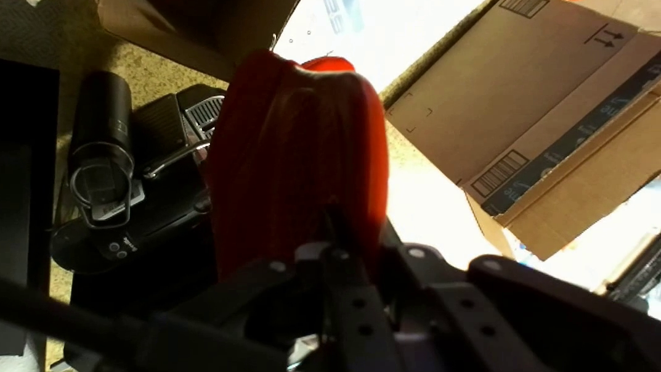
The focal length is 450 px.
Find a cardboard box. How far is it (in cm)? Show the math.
Pixel: (528, 113)
Endpoints: (478, 22), (624, 200)
Span in pixels = sqrt((624 - 478)^2 + (200 - 22)^2) = 230 px
Physical span: about 36.7 cm
Distance from the camera = focal length * physical span / span in pixels = 450 * 36.7 / 230 = 71.8 cm
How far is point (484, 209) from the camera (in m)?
0.640
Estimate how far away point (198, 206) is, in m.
0.593
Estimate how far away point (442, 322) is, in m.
0.096
